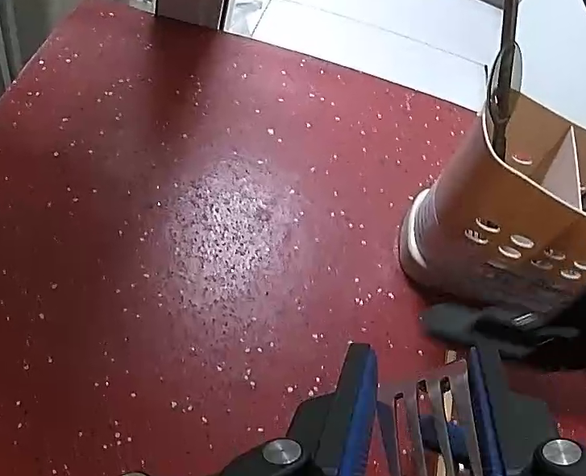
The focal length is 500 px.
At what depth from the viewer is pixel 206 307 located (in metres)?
0.21

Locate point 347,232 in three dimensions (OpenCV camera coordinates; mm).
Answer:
(27, -3, 245)

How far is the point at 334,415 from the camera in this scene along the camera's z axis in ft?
0.29

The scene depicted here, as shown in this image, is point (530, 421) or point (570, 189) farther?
point (570, 189)

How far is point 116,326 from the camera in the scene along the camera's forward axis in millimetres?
202

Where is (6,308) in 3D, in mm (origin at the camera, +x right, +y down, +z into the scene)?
(-130, 30, 195)

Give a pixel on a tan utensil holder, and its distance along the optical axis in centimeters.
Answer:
[540,204], 18.2 centimeters

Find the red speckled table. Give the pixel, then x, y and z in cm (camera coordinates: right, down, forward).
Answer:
(95, 284), at (-8.9, 2.0, 20.9)

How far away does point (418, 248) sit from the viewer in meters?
0.23

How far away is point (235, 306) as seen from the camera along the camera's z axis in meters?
0.22

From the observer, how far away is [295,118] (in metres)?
0.27

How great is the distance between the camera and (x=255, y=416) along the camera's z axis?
0.639 feet

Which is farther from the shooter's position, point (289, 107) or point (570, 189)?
point (289, 107)

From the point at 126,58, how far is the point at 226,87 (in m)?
0.07

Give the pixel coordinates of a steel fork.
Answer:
[456, 386]

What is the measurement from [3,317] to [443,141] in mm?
259

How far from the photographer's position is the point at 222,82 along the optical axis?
0.911 ft

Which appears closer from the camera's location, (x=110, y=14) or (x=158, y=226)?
(x=158, y=226)

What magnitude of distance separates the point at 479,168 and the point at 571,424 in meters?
0.14
